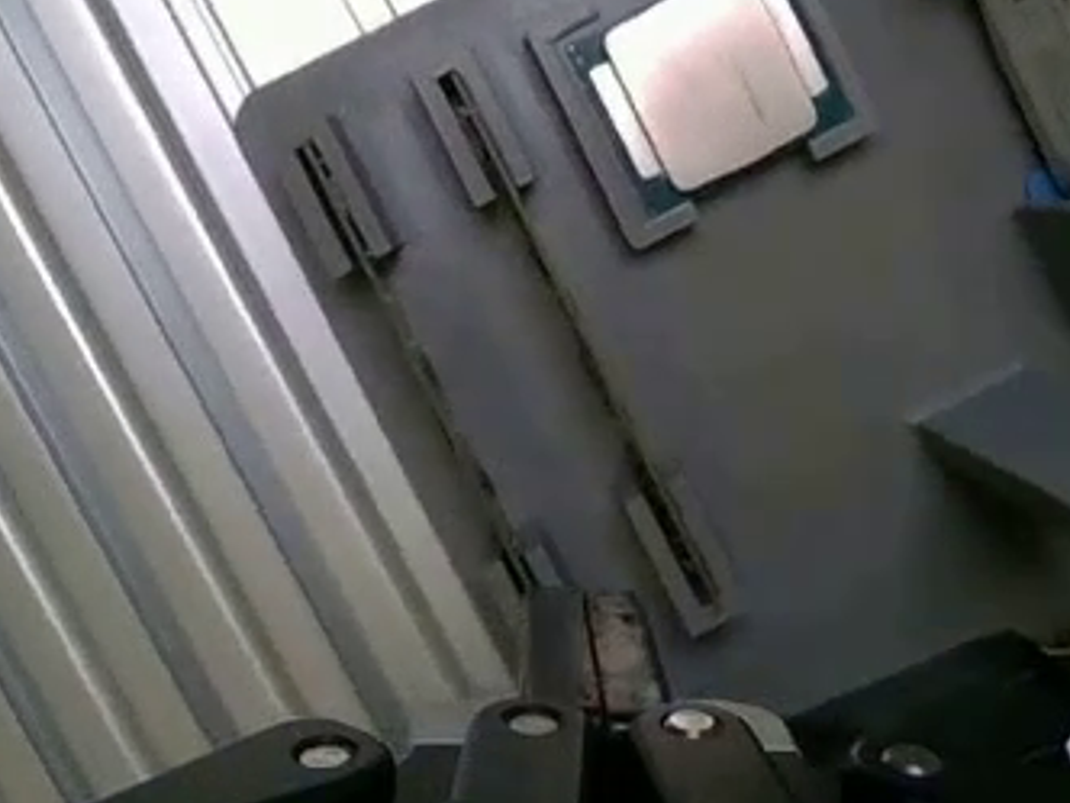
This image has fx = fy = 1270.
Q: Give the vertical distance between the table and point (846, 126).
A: Approx. 0.015 m
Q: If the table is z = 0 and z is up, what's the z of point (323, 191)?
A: Approx. 0.026 m
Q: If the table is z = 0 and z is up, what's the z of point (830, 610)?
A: Approx. 0.000 m
